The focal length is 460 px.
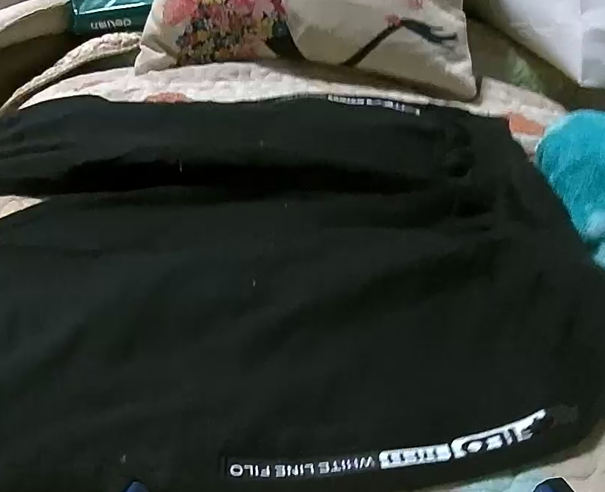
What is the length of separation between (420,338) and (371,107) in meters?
0.221

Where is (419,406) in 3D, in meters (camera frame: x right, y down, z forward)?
(0.048, 0.064, 0.173)

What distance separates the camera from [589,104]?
1.575 feet

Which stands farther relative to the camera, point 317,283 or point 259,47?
point 259,47

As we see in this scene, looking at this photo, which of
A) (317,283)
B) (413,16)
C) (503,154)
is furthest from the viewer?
(413,16)

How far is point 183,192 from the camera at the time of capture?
26.7 centimetres

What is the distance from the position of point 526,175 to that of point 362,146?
0.117m

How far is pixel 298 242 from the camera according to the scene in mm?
245

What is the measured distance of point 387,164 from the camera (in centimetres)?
28.7

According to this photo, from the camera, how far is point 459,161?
0.312m

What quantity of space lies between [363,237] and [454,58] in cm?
29.5

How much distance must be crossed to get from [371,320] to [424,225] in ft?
0.289

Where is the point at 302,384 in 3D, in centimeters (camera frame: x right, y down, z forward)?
(0.0, 5.5, 17.8)

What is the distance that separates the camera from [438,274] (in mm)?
231

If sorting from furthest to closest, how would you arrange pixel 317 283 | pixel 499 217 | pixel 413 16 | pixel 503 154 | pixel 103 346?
pixel 413 16 > pixel 503 154 > pixel 499 217 > pixel 317 283 > pixel 103 346

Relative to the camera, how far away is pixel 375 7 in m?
0.414

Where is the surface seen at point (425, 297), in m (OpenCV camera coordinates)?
(0.061, 0.025, 0.219)

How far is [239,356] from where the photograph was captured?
186 mm

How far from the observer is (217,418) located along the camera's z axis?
16.2cm

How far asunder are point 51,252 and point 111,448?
12.9cm

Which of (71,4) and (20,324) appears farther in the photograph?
(71,4)

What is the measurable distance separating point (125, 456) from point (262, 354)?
0.233 feet

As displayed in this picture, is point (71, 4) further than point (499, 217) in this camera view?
Yes
